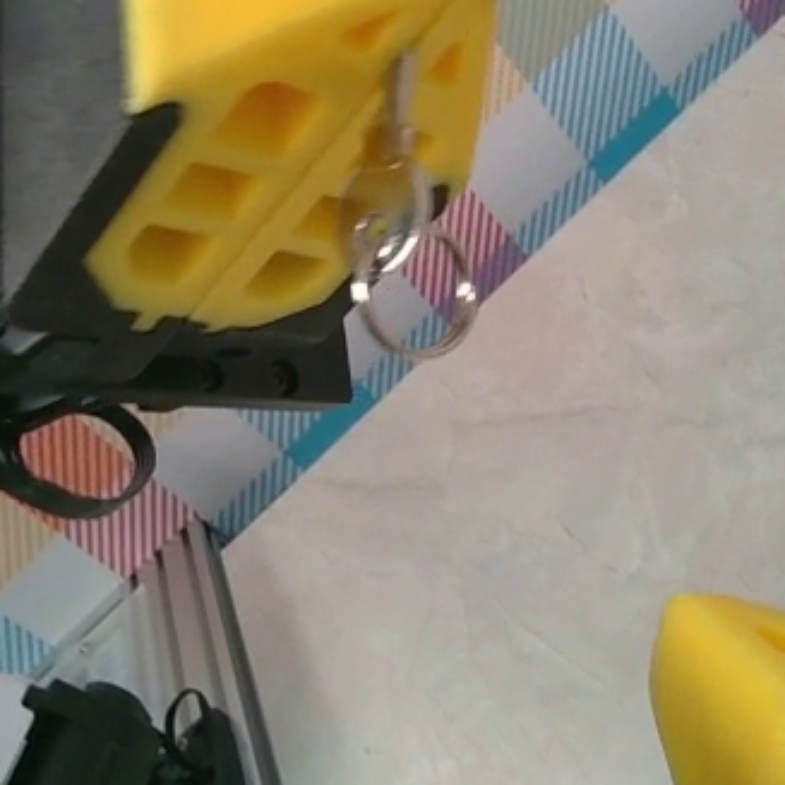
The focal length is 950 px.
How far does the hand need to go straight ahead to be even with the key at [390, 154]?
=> Approx. 4.0 cm
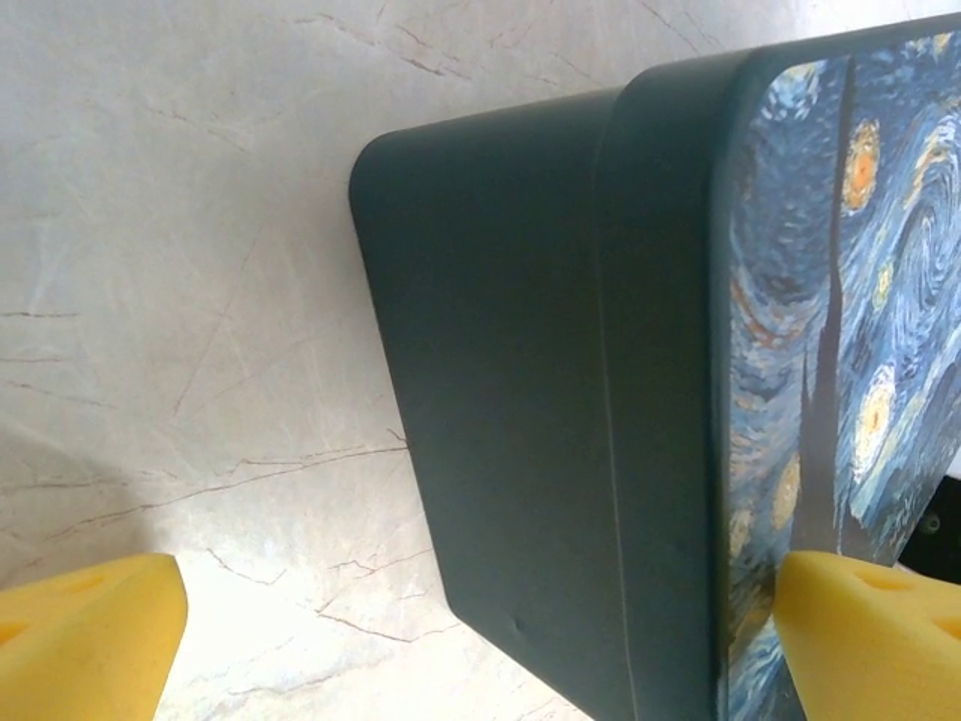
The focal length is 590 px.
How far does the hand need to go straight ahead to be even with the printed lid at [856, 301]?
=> Approx. 2.1 cm
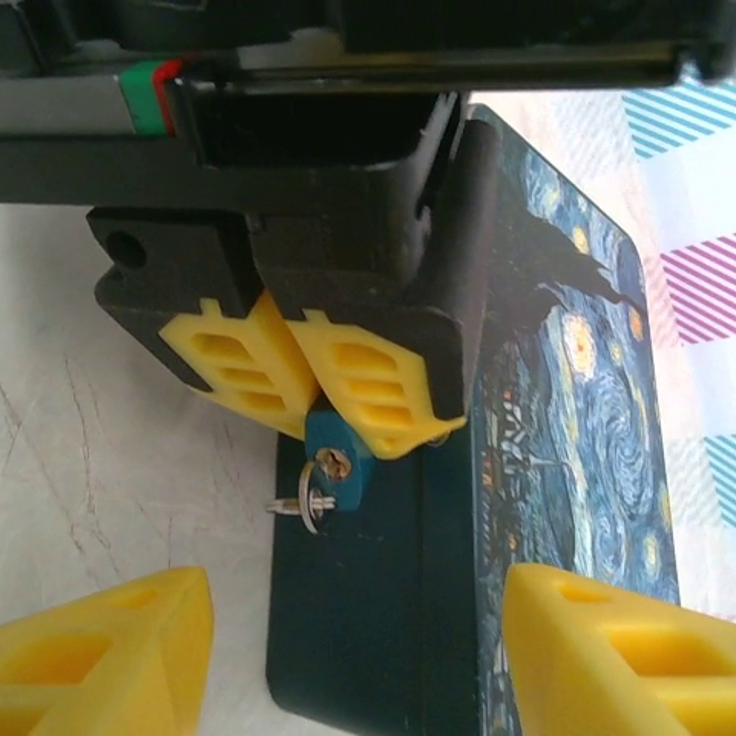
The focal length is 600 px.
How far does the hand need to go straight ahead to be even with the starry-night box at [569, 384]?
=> Approx. 9.1 cm
